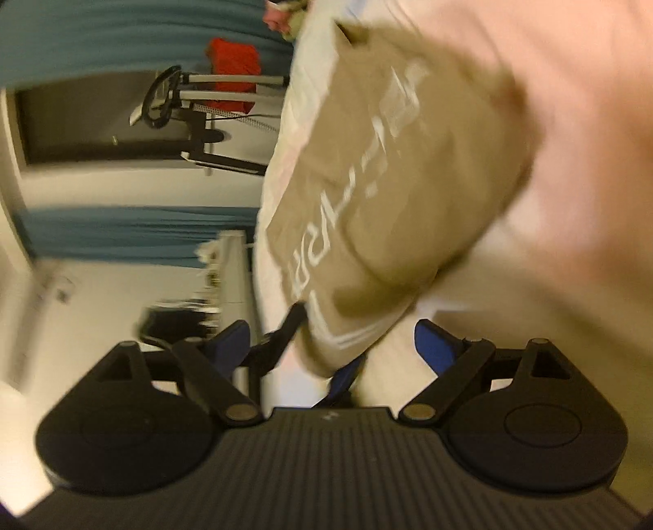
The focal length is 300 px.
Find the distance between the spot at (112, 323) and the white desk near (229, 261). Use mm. 994 mm
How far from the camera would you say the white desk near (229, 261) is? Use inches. 66.8 in
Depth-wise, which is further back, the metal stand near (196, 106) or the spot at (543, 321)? the metal stand near (196, 106)
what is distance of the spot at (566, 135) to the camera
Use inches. 3.3 in
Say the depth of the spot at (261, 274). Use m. 0.676 m
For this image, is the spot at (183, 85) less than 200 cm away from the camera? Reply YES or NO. YES
